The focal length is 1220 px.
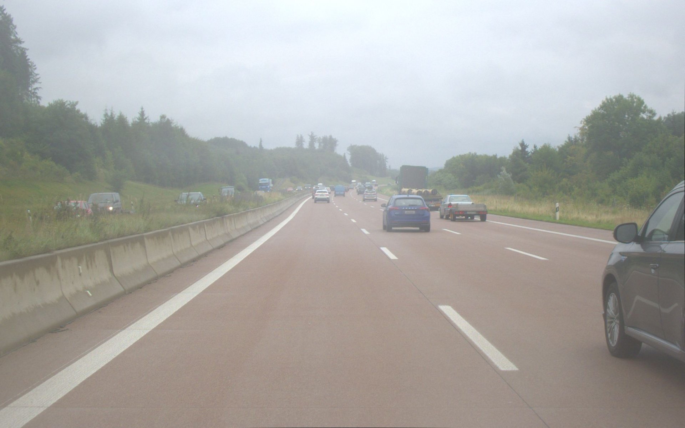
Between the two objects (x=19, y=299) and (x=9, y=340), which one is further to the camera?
(x=19, y=299)

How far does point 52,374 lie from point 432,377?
323 centimetres

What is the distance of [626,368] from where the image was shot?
10830mm

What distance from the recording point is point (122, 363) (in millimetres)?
10966

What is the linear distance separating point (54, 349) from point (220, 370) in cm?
218

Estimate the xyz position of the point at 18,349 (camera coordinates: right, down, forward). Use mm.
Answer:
(-3045, 1312, 11554)

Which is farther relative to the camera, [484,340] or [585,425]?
[484,340]

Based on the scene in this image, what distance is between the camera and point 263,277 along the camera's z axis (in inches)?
879

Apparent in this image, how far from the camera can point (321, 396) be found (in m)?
9.44

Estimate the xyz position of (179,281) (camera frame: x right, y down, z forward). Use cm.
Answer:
(-276, 123, 2103)

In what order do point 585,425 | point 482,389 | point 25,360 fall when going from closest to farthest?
point 585,425, point 482,389, point 25,360

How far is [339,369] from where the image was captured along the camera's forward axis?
10614 mm

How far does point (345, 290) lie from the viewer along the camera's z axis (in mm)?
19162

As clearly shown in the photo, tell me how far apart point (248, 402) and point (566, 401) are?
2.35 meters

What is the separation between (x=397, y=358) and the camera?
11.4 metres

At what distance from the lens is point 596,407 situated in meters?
8.89

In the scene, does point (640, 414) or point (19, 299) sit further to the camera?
point (19, 299)

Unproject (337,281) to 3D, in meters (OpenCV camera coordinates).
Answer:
(-0.04, 1.22, 20.78)

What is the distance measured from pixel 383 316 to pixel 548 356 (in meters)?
3.93

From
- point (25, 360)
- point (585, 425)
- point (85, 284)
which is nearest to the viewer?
point (585, 425)

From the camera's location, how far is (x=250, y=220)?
1784 inches

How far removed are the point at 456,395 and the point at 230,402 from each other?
5.64 feet

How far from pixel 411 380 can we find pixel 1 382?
3.34 meters
